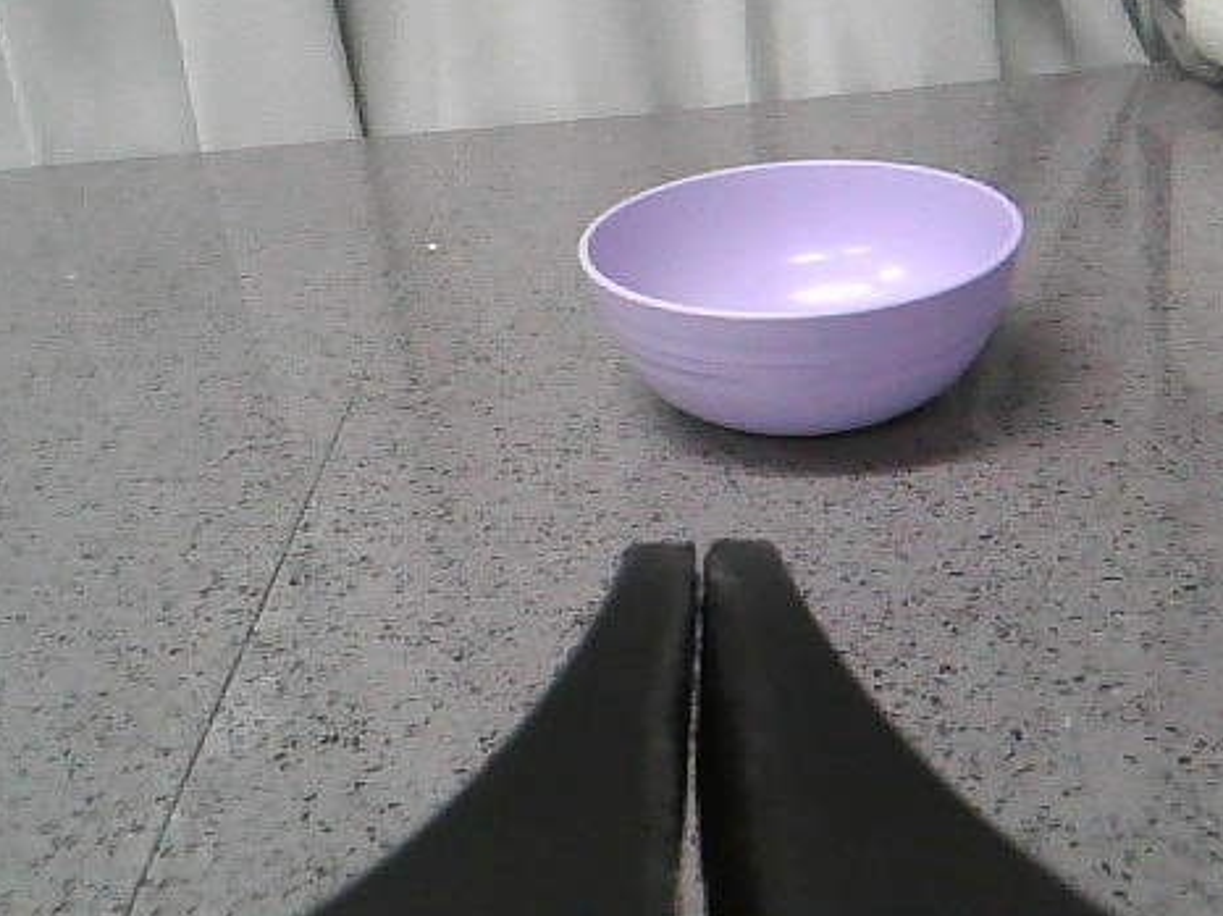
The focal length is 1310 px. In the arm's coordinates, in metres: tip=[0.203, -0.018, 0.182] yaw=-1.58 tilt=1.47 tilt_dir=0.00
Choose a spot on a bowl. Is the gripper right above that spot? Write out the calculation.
Bowl: at (807, 287)
Where the gripper would land: below the image
Offset right in the image: about 0.035 m
Offset up in the image: about 0.311 m
Image right, in the arm's axes = (cos(yaw), sin(yaw)) = (cos(-1.58), sin(-1.58)) = (-0.009, -1.000)
Image up, in the arm's axes = (-sin(yaw), cos(yaw)) = (1.000, -0.009)
Move = offset right * image right + offset up * image up = 0.035 * (-0.009, -1.000) + 0.311 * (1.000, -0.009) = (0.311, -0.038) m
Target = tip + move = (0.203, -0.018) + (0.311, -0.038) = (0.514, -0.056) m
Distance to move = sqrt(0.311^2 + (-0.038)^2) = 0.313 m
Lined up (within 0.02 m)? 0.313 >= 0.02, so no
